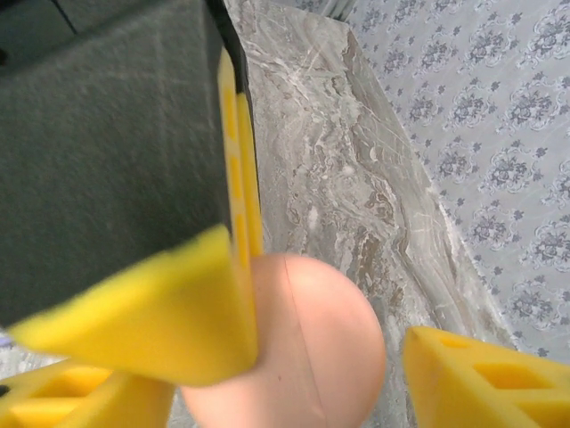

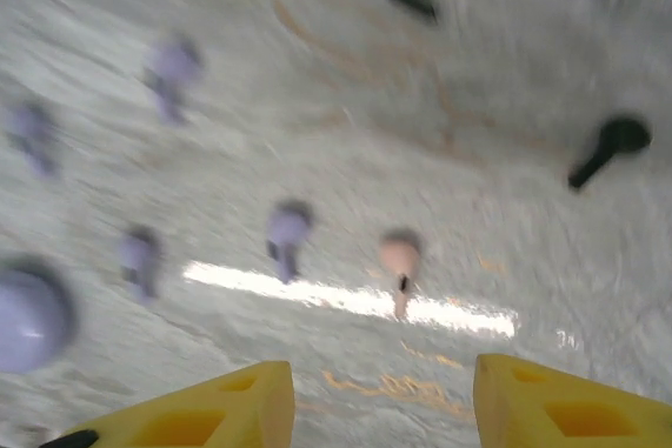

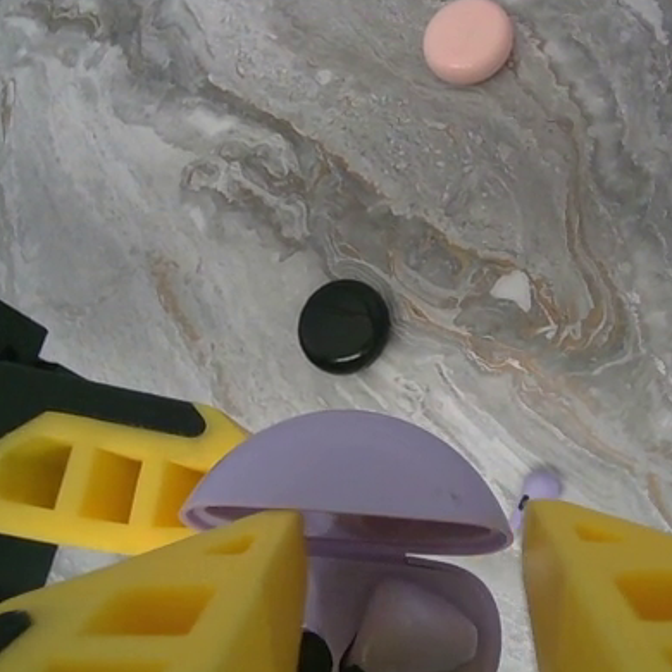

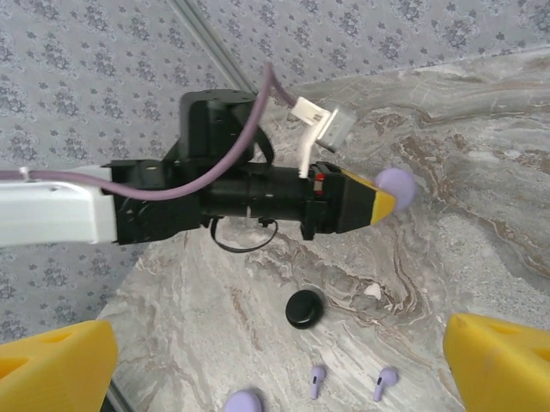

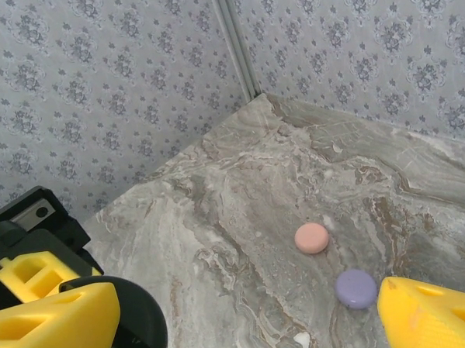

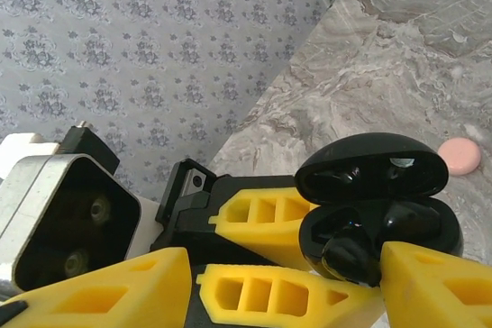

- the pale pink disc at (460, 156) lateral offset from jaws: Right: 220 millimeters.
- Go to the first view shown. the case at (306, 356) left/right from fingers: Right: 3 millimeters.
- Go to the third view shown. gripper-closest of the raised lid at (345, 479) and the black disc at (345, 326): The raised lid.
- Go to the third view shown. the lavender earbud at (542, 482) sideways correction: Right: 61 millimeters.
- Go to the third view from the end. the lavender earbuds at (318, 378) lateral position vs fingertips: Right: 45 millimeters.
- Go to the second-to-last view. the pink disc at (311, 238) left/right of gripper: Right.
